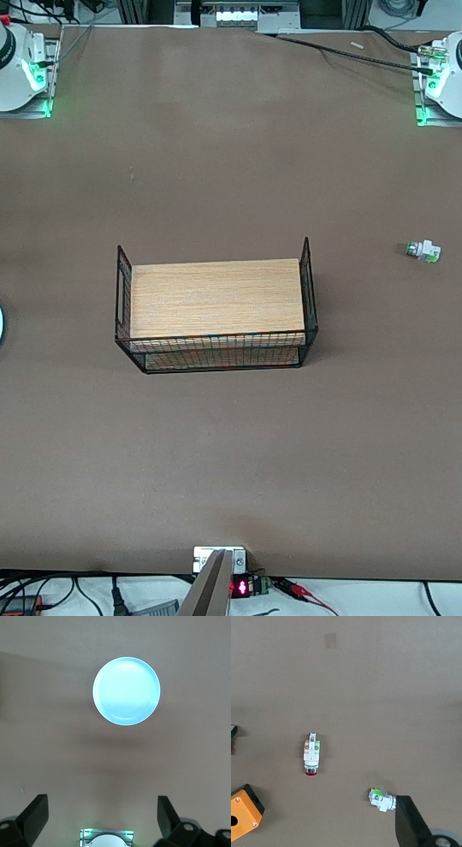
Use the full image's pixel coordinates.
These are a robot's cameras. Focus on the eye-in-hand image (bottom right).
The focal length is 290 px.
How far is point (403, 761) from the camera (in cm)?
60.6
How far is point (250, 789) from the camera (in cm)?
60.1
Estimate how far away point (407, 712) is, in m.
0.59
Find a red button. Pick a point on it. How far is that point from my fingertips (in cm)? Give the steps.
Where the fingertips would meet: pixel (312, 803), depth ≈ 16.4 cm
Red button: pixel (311, 754), depth ≈ 56.6 cm
Ahead = object depth - fingertip depth = 56.6 - 16.4 = 40.2 cm
Right of the fingertips ≈ -2.6 cm
Down from the fingertips ≈ 5.6 cm
Straight-line distance = sqrt(ahead^2 + right^2 + down^2) = sqrt(40.2^2 + (-2.6)^2 + 5.6^2) = 40.7 cm
